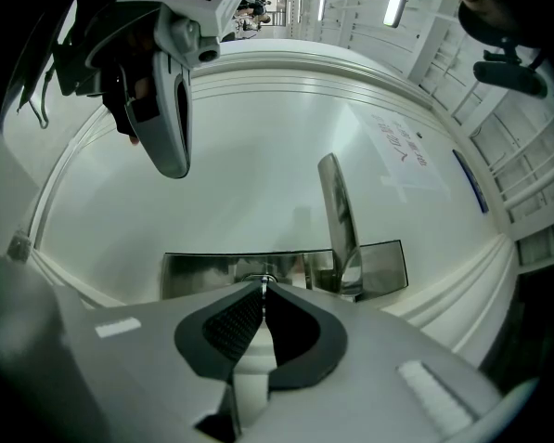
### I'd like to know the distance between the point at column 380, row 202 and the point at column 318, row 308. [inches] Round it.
Close to 8 in.

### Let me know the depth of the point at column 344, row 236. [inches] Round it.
Approximately 4 in.

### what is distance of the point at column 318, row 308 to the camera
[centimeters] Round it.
It's 6 cm away.

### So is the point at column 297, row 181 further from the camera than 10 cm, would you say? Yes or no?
Yes

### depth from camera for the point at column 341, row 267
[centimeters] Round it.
Somewhere near 10 cm.

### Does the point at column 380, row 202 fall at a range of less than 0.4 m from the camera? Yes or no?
Yes

